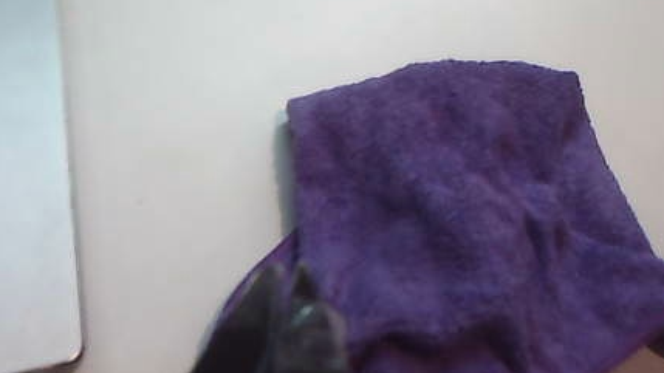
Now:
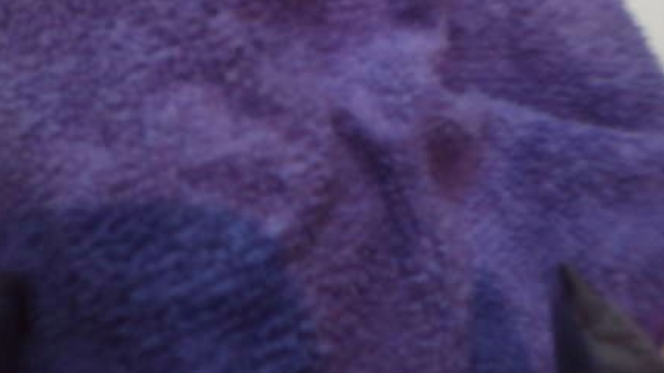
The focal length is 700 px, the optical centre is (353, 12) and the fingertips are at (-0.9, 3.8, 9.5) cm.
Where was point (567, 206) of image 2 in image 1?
[605, 280]
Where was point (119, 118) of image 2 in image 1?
[453, 179]
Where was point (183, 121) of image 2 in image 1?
[478, 184]
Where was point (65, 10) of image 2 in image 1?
[423, 139]
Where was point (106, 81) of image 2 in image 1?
[444, 166]
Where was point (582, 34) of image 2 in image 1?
[609, 208]
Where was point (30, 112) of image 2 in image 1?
[413, 173]
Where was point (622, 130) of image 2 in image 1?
[629, 252]
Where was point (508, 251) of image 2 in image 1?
[578, 297]
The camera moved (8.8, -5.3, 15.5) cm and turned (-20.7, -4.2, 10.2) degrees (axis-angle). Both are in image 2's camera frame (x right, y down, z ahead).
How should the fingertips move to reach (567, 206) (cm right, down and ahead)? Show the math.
Same point in image 1: (605, 280)
Lens distortion: small
With the camera's turn undone = (605, 280) rotated by (20.7, 4.2, -10.2) degrees = (669, -31)
Disparity in y = -31 − 206 = -237 px
Pixels from centre = -31 − 12 = -43 px
Depth = (focal length × move down − pixels from centre × move ahead) / disparity = (700 × (-5.3) − (-43) × 15.5) / (-237) = (-3710 − (-666.5)) / (-237) = -3043.5 / (-237) = 12.8 cm
Right of the camera = (x − centre x) × depth / focal length = (567 − 353) × 12.8 / 700 = 3.9 cm
Down from the camera = (y − centre y) × depth / focal length = (206 − 12) × 12.8 / 700 = 3.5 cm
Offset = (right, down, depth) − fingertips = (3.9, 3.5, 12.8) − (-0.9, 3.8, 9.5) = (4.8, -0.3, 3.3) cm
Would closing now pinch that exact spot? no
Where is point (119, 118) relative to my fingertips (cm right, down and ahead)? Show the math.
Same point in image 1: (453, 179)
Lens distortion: small
With the camera's turn undone = (453, 179) rotated by (20.7, 4.2, -10.2) degrees = (510, -101)
Disparity in x = 510 − 119 = 391 px
Pixels from centre = 510 − 353 = 157 px
Depth = (focal length × move right − pixels from centre × move ahead) / disparity = (700 × 8.8 − 157 × 15.5) / 391 = (6160 − 2433.5) / 391 = 3726.5 / 391 = 9.5 cm
Right of the camera = (x − centre x) × depth / focal length = (119 − 353) × 9.5 / 700 = -3.2 cm
Down from the camera = (y − centre y) × depth / focal length = (118 − 12) × 9.5 / 700 = 1.4 cm
Offset = (right, down, depth) − fingertips = (-3.2, 1.4, 9.5) − (-0.9, 3.8, 9.5) = (-2.3, -2.4, 0.0) cm
Would closing now pinch that exact spot? no
